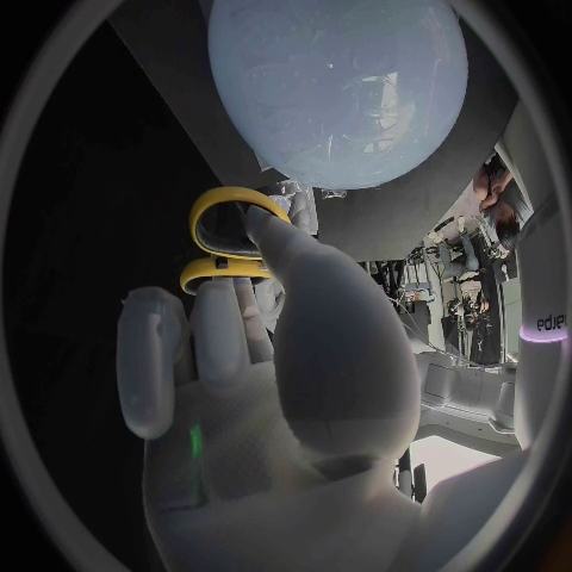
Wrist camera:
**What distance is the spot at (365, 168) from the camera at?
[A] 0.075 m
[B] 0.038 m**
A

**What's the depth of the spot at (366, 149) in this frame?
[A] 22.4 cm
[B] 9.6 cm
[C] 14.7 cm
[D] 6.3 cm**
D

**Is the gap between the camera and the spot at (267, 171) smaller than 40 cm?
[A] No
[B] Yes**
B

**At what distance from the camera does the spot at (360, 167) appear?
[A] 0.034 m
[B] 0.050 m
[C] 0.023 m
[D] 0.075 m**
D

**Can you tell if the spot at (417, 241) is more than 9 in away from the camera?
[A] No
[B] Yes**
B

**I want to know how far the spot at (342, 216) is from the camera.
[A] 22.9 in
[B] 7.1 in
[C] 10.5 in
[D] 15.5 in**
D

